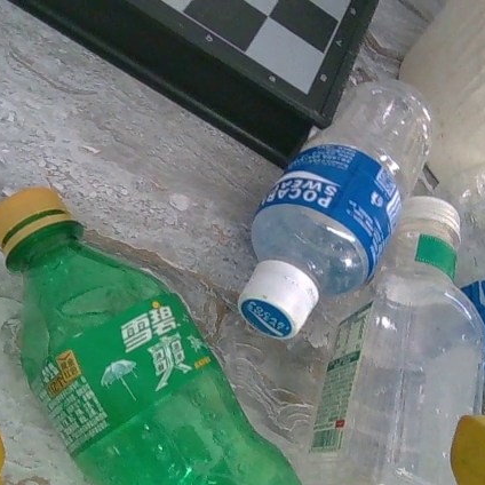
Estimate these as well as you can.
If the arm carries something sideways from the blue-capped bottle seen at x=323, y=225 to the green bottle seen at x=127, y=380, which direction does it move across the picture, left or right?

left

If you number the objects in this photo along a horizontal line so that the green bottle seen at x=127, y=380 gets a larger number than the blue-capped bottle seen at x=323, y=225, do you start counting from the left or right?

right

